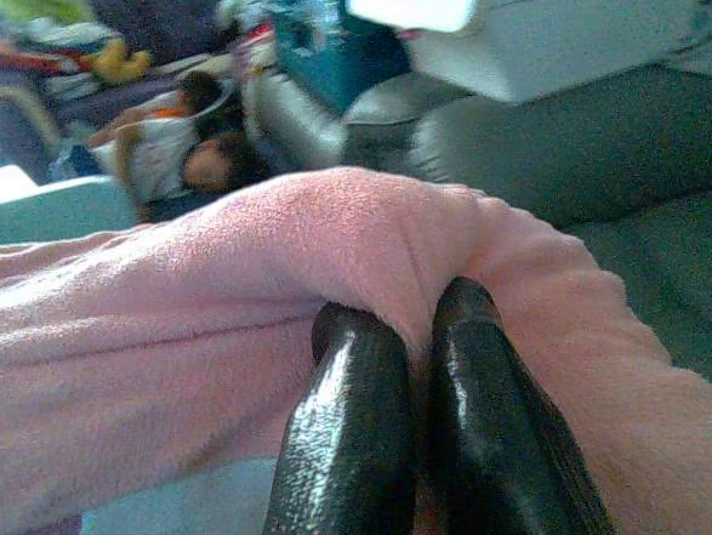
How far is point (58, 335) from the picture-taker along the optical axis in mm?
98

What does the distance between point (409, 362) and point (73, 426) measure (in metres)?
0.065

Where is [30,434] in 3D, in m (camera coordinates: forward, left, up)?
(0.091, 0.059, -0.031)

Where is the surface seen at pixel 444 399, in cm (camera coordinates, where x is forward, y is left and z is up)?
(6.5, -1.2, -1.8)

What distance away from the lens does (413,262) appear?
0.078 metres

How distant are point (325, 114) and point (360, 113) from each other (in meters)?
0.259

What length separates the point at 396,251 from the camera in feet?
0.254

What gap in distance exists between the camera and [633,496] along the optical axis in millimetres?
76

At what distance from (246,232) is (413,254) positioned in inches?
1.24

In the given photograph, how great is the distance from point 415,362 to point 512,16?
2.045 ft

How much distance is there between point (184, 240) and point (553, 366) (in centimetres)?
8.0

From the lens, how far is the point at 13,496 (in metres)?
0.086

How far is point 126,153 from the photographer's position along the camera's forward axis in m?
1.283

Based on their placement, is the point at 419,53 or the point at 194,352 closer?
the point at 194,352

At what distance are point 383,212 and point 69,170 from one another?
1.386 metres

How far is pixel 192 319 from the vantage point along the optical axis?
0.095 meters

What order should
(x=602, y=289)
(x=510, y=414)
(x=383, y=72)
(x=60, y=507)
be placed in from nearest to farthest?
(x=510, y=414) < (x=60, y=507) < (x=602, y=289) < (x=383, y=72)

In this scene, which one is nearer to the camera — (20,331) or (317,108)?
(20,331)

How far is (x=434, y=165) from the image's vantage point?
2.159 feet

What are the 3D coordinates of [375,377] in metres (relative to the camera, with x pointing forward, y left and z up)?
(0.063, -0.003, -0.014)

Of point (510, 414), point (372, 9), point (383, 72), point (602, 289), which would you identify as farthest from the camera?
point (383, 72)

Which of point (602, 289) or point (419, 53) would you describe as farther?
point (419, 53)

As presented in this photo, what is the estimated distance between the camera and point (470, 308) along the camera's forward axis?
73 mm
